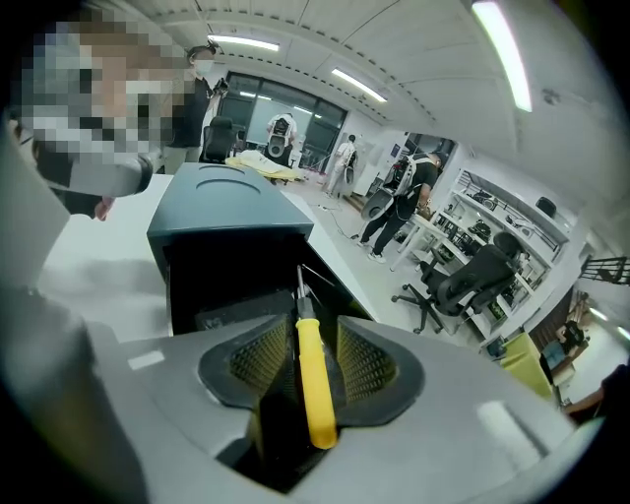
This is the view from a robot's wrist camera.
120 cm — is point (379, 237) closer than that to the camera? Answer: no
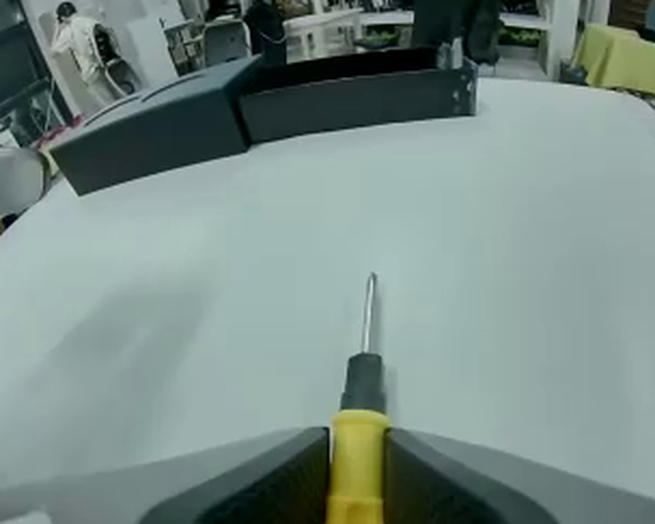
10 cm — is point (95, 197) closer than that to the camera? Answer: no
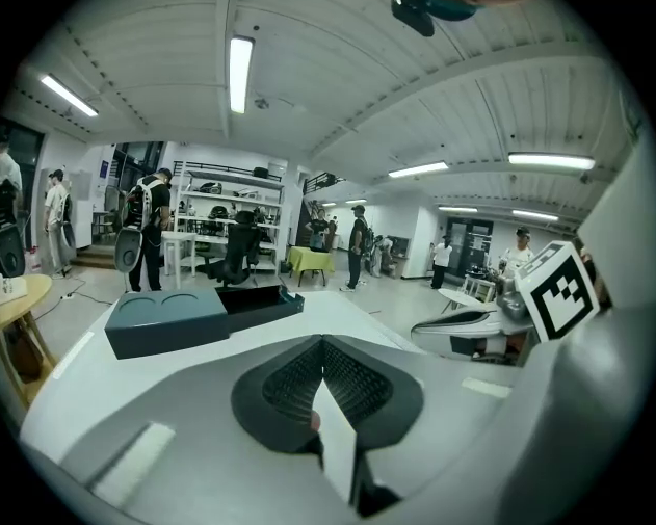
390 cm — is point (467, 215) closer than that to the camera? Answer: no
